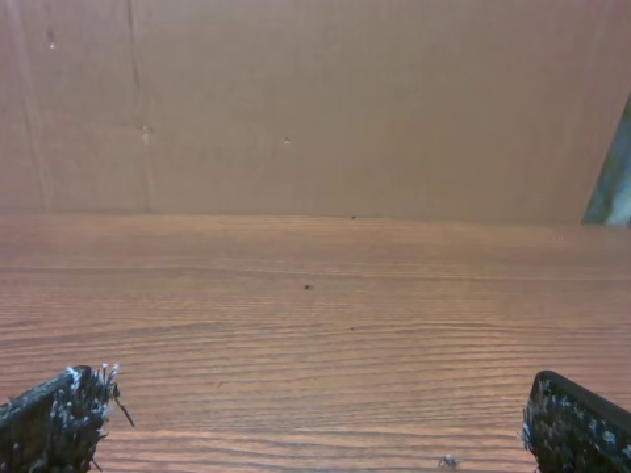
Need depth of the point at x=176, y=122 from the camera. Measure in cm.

approx. 57.0 cm

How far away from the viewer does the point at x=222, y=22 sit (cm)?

approx. 52.2 cm

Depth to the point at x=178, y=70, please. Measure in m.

approx. 0.543 m

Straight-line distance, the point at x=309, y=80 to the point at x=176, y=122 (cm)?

approx. 18.5 cm

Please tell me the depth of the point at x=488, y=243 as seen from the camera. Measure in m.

approx. 0.574 m

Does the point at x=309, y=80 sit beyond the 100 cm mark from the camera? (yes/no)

no

